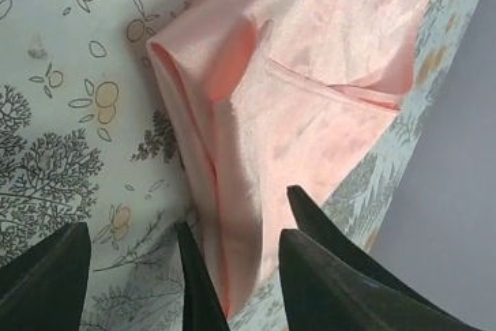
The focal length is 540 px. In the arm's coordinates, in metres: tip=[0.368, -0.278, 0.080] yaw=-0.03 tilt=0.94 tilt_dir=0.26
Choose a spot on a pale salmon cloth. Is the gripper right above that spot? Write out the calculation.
Pale salmon cloth: at (284, 70)
Where the gripper would land: (45, 164)
Gap right in the image ≈ 0.147 m
Gap up in the image ≈ -0.020 m (measured in the arm's xy plane; from this camera angle, the point appears above the landing spot)
Image right, in the arm's axes = (cos(yaw), sin(yaw)) = (cos(-0.03), sin(-0.03)) = (1.000, -0.030)
Image up, in the arm's axes = (-sin(yaw), cos(yaw)) = (0.030, 1.000)
Move = gap right × image right + gap up × image up = 0.147 × (1.000, -0.030) + (-0.020) × (0.030, 1.000) = (0.146, -0.024) m
Target = tip + move = (0.368, -0.278) + (0.146, -0.024) = (0.514, -0.302) m
Length of the move = √(0.146² + (-0.024)²) = 0.148 m
Lined up (within 0.02 m)? 0.148 ≥ 0.02, so no
